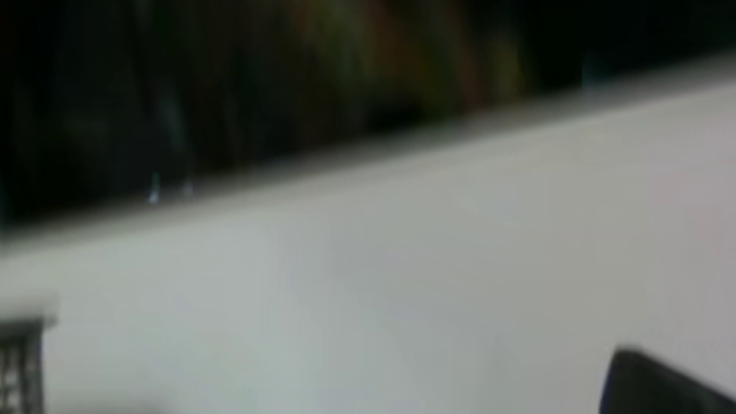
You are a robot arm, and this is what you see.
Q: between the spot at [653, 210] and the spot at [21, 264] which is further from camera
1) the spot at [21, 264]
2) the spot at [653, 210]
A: 1)
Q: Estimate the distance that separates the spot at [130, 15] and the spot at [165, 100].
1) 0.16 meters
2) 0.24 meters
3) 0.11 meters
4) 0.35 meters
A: 1)
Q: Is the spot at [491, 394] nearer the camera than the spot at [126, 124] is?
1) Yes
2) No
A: 1)
